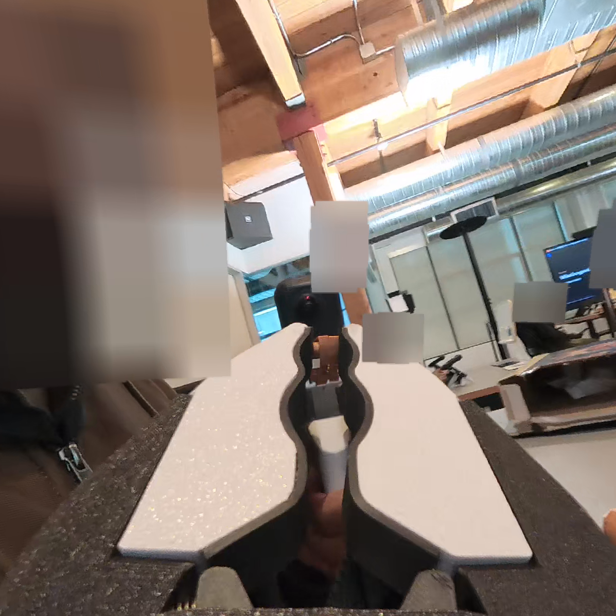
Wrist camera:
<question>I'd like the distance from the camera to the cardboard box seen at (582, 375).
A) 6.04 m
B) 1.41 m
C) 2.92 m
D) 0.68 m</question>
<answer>D</answer>
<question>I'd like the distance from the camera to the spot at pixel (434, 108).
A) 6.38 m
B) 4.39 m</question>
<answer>B</answer>
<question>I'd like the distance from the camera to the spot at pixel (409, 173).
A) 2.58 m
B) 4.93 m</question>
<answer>B</answer>
